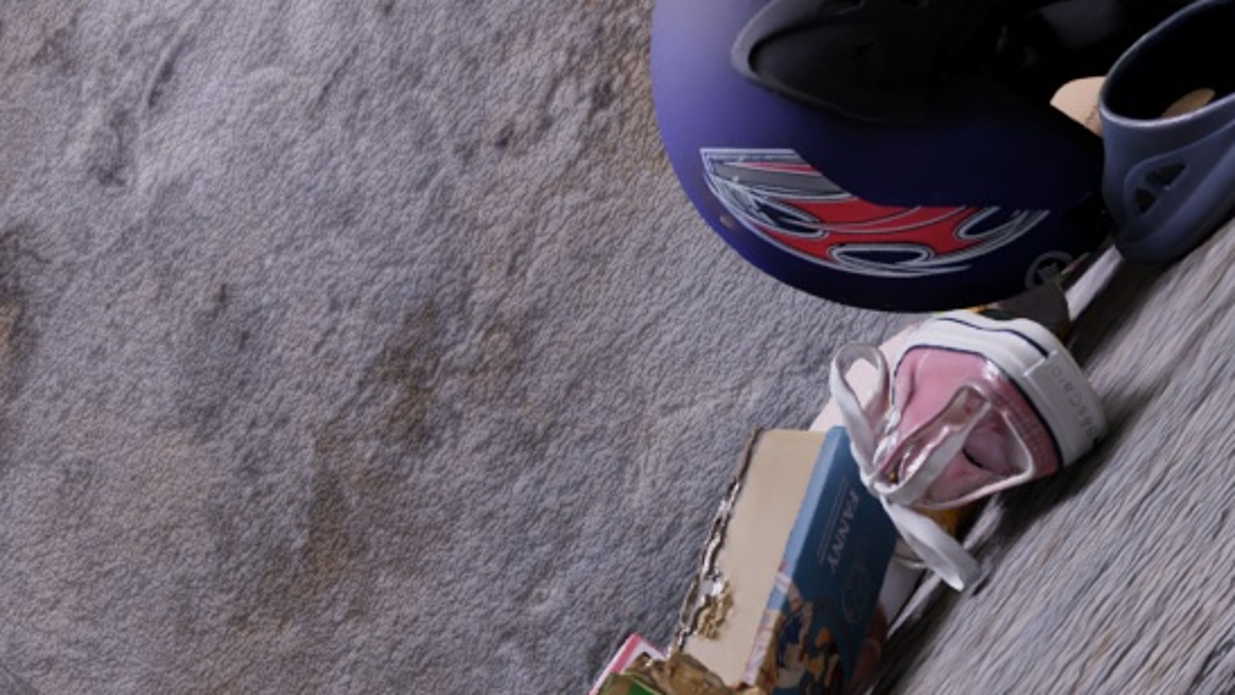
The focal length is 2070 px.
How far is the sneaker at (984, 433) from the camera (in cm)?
95.7
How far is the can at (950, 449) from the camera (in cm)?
111.7
